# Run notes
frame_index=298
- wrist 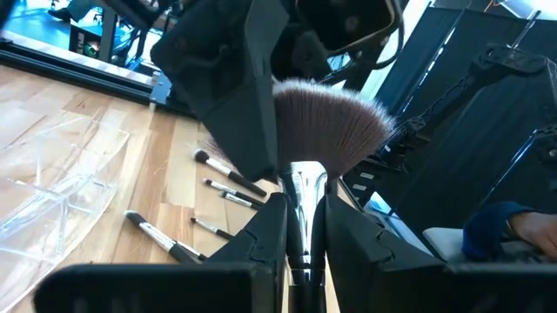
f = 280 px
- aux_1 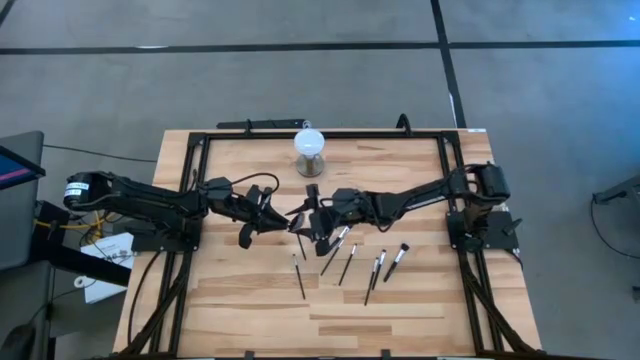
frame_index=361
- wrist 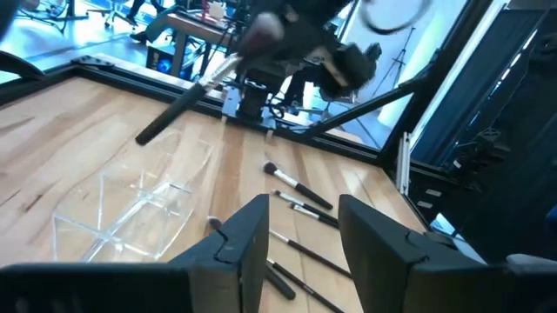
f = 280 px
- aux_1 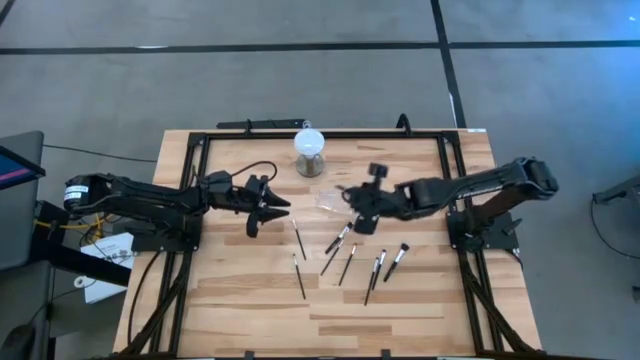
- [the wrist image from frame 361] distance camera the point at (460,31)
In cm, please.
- 56.0 centimeters.
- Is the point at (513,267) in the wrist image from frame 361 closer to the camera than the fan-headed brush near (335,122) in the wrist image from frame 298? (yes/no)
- Yes.
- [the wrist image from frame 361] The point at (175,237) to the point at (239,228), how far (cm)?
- 26.7 centimeters.
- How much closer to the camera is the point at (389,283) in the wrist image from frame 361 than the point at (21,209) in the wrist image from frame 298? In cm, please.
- 20.7 centimeters.
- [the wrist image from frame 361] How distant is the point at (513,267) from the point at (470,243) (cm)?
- 273.9 centimeters.
